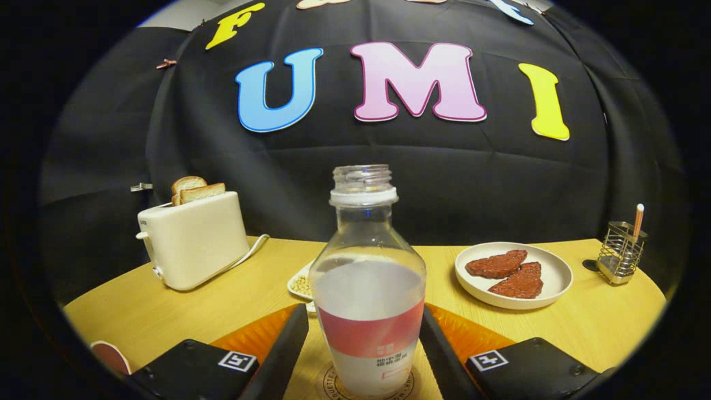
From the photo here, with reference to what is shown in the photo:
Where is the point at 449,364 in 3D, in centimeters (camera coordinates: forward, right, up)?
(6.5, 4.1, -8.2)

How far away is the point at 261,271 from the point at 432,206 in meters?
0.437

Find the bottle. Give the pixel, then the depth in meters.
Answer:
(367, 284), 0.091 meters

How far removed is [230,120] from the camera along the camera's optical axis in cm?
64.9

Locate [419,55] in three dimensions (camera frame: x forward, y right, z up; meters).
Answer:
(0.479, 0.168, 0.470)

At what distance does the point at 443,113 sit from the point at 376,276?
21.49 inches

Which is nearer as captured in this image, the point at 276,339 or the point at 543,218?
the point at 276,339

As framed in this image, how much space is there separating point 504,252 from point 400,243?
36.3 centimetres

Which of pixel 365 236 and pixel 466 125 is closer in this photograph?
pixel 365 236

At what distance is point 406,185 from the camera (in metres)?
0.559

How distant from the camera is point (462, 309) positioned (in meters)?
0.227

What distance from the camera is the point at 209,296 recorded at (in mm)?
292

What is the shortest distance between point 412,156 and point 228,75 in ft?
2.524

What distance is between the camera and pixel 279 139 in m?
0.619

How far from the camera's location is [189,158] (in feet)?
2.400

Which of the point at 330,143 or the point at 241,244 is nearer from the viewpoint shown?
the point at 241,244

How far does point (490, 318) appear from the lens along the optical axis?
19.2cm

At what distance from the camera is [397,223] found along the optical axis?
1.910 feet

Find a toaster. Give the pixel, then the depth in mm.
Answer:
(192, 238), 317 mm

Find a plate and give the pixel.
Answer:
(554, 279)
